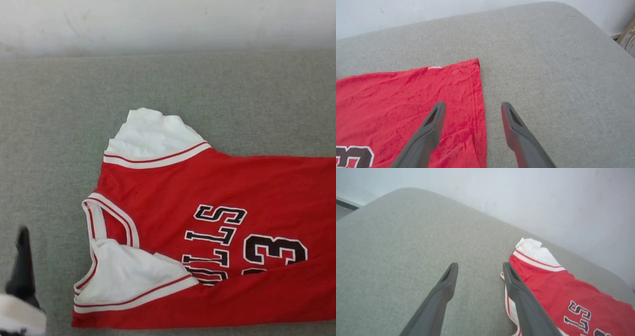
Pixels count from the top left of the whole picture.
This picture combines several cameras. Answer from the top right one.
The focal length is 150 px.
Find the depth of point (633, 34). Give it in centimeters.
62.0

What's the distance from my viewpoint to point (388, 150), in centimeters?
17.6

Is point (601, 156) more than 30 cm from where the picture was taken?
no

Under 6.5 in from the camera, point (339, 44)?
no

